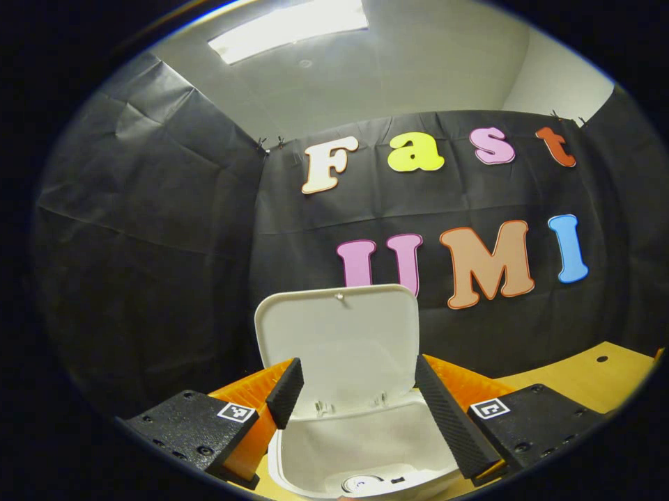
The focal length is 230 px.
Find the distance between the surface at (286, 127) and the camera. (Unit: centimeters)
197.9 centimeters
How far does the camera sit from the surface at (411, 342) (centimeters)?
24.7 centimeters
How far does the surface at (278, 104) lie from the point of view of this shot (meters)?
1.631 meters
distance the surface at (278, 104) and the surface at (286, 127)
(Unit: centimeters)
36.7 centimeters
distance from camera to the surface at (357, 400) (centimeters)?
23.8 centimeters
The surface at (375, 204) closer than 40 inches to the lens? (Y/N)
Y
